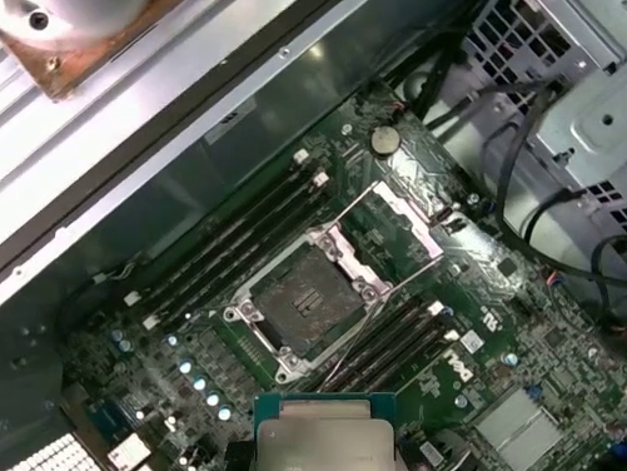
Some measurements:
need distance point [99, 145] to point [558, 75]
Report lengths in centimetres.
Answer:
31.8 cm
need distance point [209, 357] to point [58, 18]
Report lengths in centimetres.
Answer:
25.8 cm
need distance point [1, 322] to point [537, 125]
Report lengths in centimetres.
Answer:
30.2 cm
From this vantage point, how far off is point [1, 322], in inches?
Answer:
9.4 in
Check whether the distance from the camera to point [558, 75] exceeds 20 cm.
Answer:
yes
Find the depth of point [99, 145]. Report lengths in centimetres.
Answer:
37.1 cm
